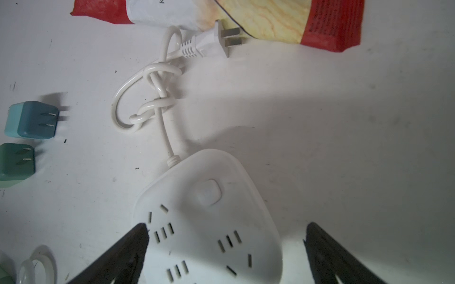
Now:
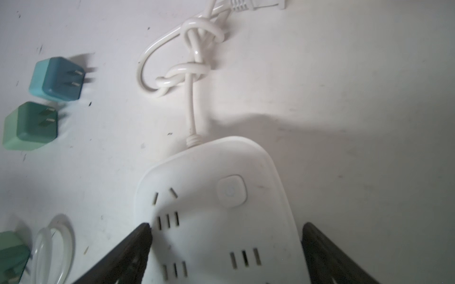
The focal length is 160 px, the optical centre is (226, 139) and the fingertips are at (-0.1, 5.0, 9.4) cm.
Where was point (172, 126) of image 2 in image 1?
[151, 155]
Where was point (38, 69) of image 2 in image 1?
[12, 112]
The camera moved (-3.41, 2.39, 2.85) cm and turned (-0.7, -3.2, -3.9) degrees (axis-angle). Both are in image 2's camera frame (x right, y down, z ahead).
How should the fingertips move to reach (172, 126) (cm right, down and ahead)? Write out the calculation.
In image 1: (151, 155)
Lens distortion: small, but non-square pixels can throw off triangulation
Estimated depth ≈ 14.0 cm
Right of the camera = (x − centre x) × depth ÷ focal length = (172 − 226) × 14.0 ÷ 160 = -4.7 cm
Down from the camera = (y − centre y) × depth ÷ focal length = (126 − 139) × 14.0 ÷ 160 = -1.1 cm
From the fingertips = (right, down, depth) − fingertips = (-4.7, -1.1, 14.0) − (-0.1, 5.0, 9.4) = (-4.6, -6.1, 4.6) cm
Is that point where the fingertips would close? no
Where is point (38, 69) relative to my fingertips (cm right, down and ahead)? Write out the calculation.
In image 1: (12, 112)
Lens distortion: small, but non-square pixels can throw off triangulation
Estimated depth ≈ 18.0 cm
Right of the camera ≈ -21.4 cm
Down from the camera ≈ -7.4 cm
From the fingertips = (right, down, depth) − fingertips = (-21.4, -7.4, 18.0) − (-0.1, 5.0, 9.4) = (-21.3, -12.4, 8.6) cm
Is that point where the fingertips would close? no
